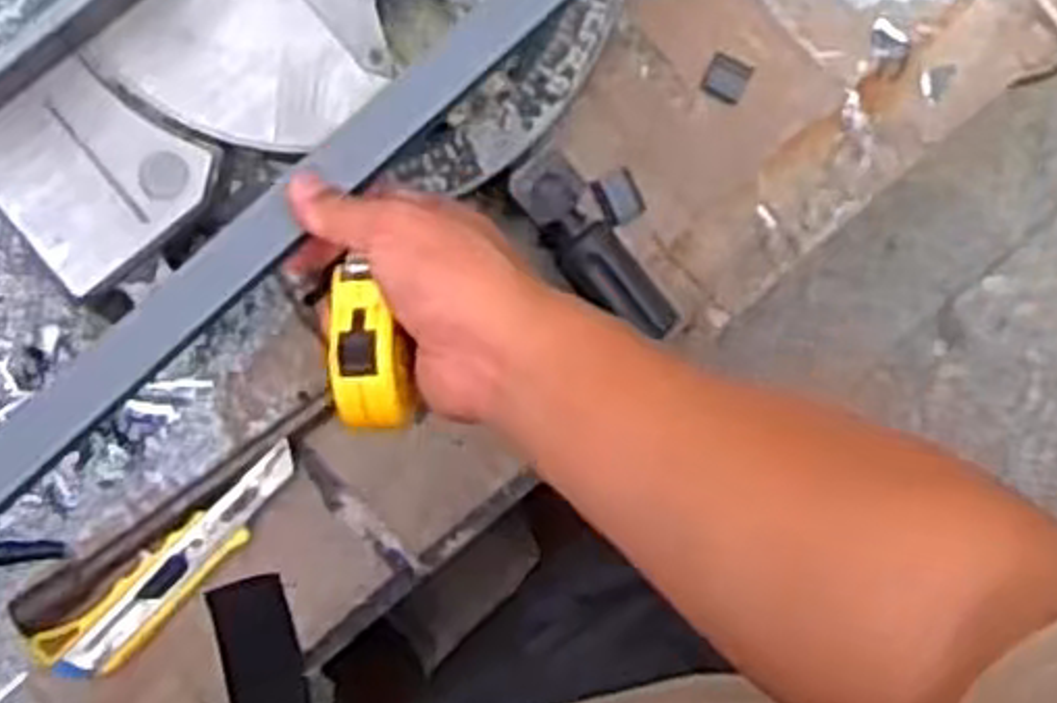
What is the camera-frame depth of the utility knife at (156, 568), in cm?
83.1
